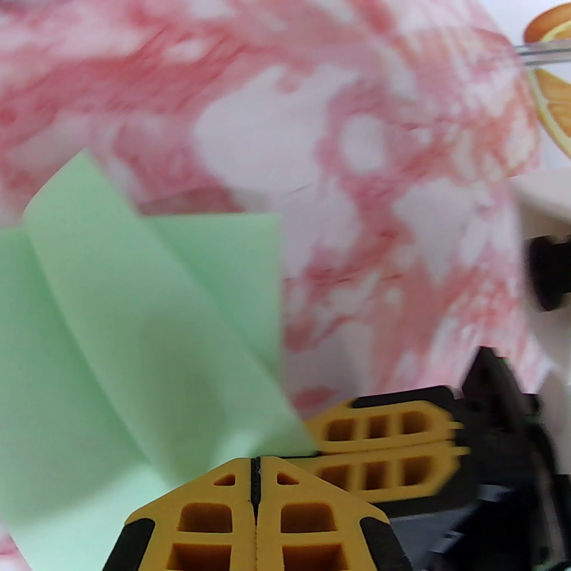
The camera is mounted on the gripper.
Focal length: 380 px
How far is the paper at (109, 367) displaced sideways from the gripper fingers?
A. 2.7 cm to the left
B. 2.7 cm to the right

A

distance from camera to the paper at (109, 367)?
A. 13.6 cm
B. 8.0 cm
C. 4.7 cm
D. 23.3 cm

B

